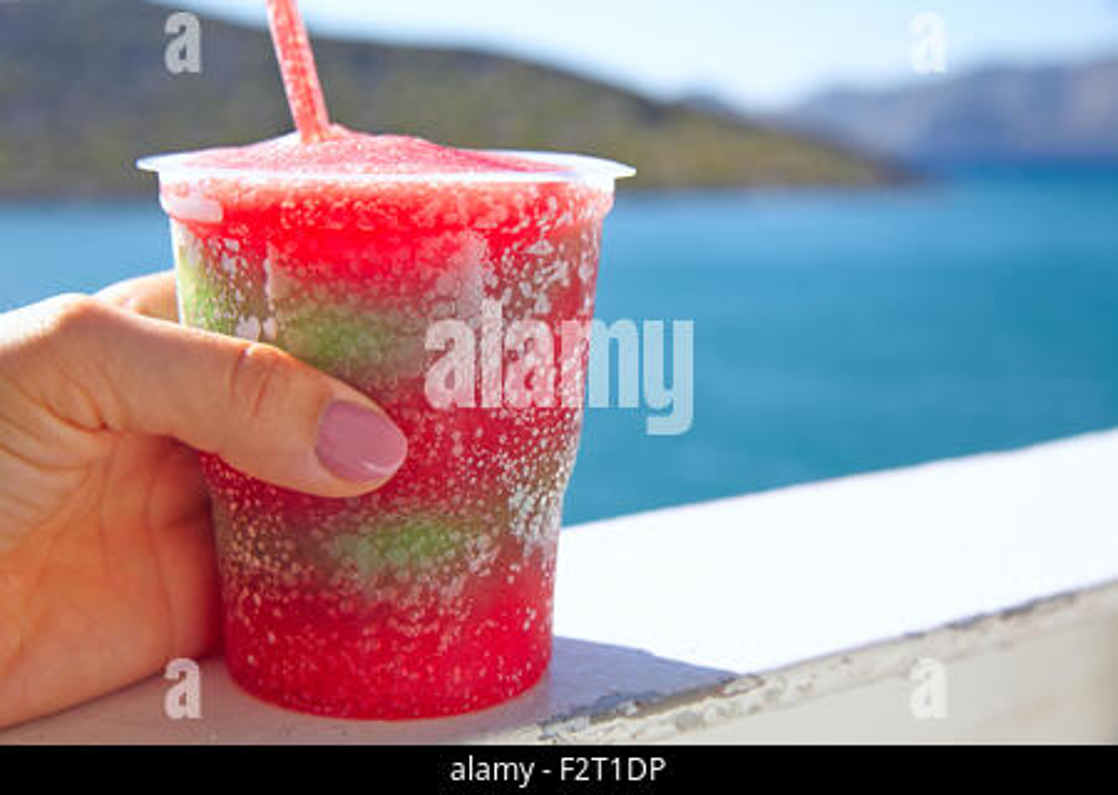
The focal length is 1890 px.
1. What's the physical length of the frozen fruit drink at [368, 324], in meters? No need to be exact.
0.11m.
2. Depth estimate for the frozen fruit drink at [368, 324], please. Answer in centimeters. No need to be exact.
35cm.
